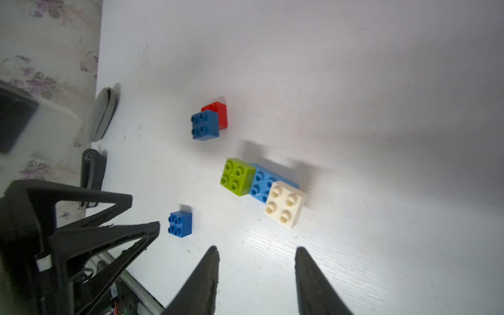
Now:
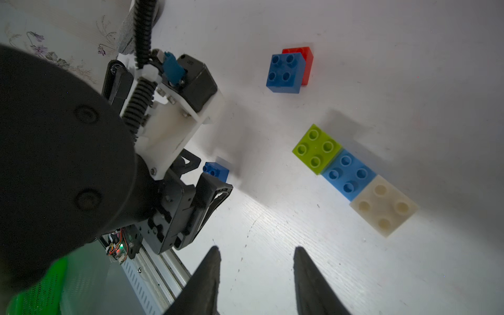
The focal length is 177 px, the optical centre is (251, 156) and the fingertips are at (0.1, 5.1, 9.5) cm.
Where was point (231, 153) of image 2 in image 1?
[190, 198]
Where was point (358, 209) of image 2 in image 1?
[268, 213]
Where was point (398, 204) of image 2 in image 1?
[286, 200]
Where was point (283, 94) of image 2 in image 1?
[213, 138]
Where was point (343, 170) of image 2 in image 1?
[259, 185]
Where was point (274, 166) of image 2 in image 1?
[222, 197]
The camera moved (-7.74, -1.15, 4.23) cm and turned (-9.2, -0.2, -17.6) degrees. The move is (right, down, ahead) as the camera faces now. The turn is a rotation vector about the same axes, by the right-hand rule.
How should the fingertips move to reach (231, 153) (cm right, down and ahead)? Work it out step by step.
Match in image 1: (190, 198)
Lens distortion: small
Without the rotation = (190, 198) rotated by (9.2, 0.2, 17.6) degrees = (186, 149)
Shift in x = 186 - 231 = -45 px
Pixels from centre = 186 - 251 = -65 px
Depth = (focal length * move right - pixels from centre * move ahead) / shift = (177 * (-7.74) - (-65) * 4.23) / (-45) = (-1369.98 - (-274.95)) / (-45) = -1095.03 / (-45) = 24.3 cm
Right of the camera = (x - centre x) * depth / focal length = (231 - 251) * 24.3 / 177 = -2.7 cm
Down from the camera = (y - centre y) * depth / focal length = (153 - 156) * 24.3 / 177 = -0.4 cm
From the fingertips = (right, down, depth) - fingertips = (-2.7, -0.4, 24.3) - (0.1, 5.1, 9.5) = (-2.8, -5.5, 14.8) cm
Between the fingers? no
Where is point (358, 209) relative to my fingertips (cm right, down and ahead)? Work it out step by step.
Match in image 1: (268, 213)
Lens distortion: small
Without the rotation = (268, 213) rotated by (9.2, 0.2, 17.6) degrees = (255, 186)
Shift in x = 255 - 358 = -103 px
Pixels from centre = 255 - 251 = 4 px
Depth = (focal length * move right - pixels from centre * move ahead) / shift = (177 * (-7.74) - 4 * 4.23) / (-103) = (-1369.98 - 16.92) / (-103) = -1386.9 / (-103) = 13.5 cm
Right of the camera: about 8.2 cm
Down from the camera: about 3.7 cm
From the fingertips = (right, down, depth) - fingertips = (8.2, 3.7, 13.5) - (0.1, 5.1, 9.5) = (8.1, -1.4, 4.0) cm
Between the fingers? no
